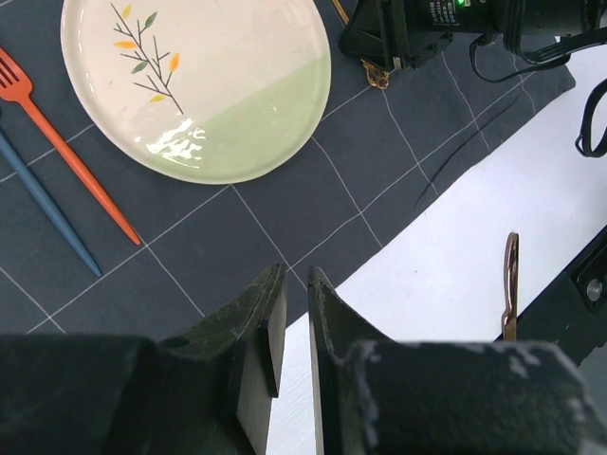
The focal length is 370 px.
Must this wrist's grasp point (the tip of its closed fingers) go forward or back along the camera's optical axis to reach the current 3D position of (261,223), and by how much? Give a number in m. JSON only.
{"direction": "forward", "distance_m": 0.185}

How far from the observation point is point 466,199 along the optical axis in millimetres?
416

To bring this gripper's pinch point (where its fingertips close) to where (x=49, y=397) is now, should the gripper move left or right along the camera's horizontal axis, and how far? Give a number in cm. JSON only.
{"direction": "left", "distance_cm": 1.7}

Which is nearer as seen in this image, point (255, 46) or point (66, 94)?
point (66, 94)

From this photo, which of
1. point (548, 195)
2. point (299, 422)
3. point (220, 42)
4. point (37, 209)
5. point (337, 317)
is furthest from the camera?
point (548, 195)

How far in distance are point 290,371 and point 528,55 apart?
12.41 inches

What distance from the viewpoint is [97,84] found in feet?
0.909

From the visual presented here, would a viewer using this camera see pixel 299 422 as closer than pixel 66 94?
No

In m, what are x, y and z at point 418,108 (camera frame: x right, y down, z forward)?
(0.115, -0.127, 0.384)

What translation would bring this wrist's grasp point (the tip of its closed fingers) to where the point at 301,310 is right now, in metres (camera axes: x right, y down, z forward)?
(-0.002, 0.060, 0.206)

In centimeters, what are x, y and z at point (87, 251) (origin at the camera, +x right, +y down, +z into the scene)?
(-17.1, 1.6, 28.7)

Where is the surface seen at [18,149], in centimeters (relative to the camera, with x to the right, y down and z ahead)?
(-21.0, -5.9, 26.6)

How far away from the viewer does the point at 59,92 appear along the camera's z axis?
0.273 m

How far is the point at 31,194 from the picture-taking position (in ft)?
0.887

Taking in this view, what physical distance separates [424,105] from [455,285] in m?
0.202

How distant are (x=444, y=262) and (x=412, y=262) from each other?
4.3cm

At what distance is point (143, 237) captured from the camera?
0.988 feet

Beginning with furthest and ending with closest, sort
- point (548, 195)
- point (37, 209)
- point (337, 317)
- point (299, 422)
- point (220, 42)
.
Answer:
point (548, 195) > point (299, 422) > point (220, 42) > point (37, 209) > point (337, 317)

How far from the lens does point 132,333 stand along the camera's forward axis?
0.302 meters

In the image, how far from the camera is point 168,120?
29.6 cm

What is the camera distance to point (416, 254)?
399 mm

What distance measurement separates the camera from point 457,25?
0.797 ft

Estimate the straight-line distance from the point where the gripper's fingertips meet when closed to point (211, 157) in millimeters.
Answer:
193

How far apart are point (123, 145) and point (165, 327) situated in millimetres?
151

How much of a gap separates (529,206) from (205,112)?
1.283 ft

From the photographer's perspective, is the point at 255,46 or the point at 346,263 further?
the point at 346,263

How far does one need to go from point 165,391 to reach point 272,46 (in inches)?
13.11
